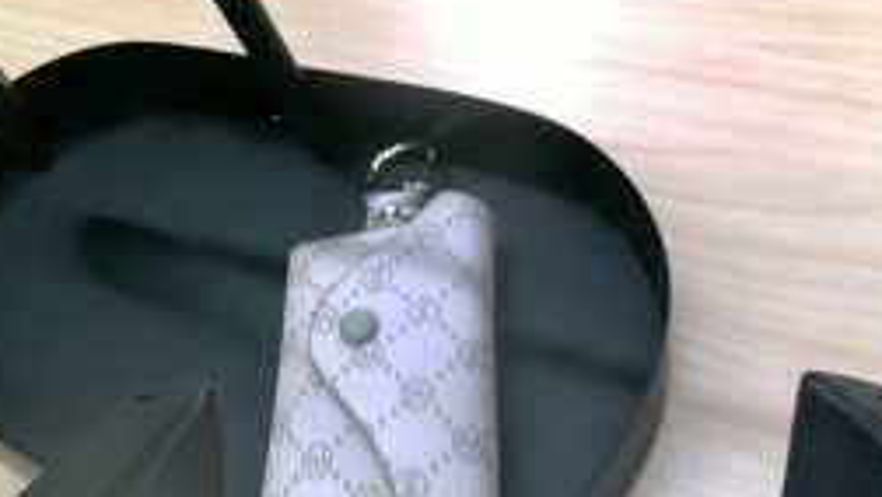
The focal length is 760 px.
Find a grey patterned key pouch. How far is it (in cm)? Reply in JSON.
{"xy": [383, 446], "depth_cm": 18.2}
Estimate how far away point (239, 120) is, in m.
0.299
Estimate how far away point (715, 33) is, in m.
0.258
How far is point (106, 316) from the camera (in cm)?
26.8
